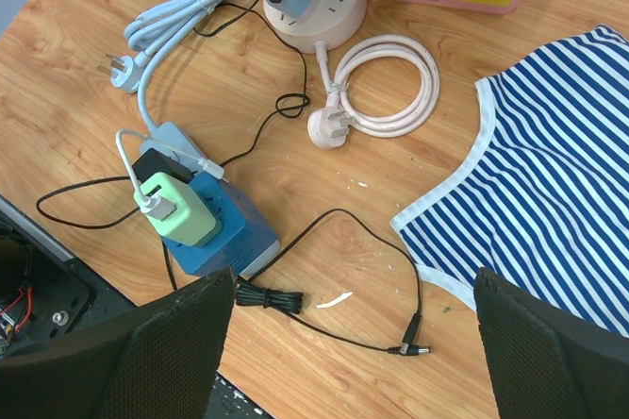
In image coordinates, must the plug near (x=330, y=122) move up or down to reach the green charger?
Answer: down
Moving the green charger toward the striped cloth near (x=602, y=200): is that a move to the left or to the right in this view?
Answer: right
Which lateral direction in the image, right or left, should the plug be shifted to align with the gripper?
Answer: right
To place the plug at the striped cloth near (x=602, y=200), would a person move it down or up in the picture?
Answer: down
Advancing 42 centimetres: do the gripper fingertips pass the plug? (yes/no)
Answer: yes
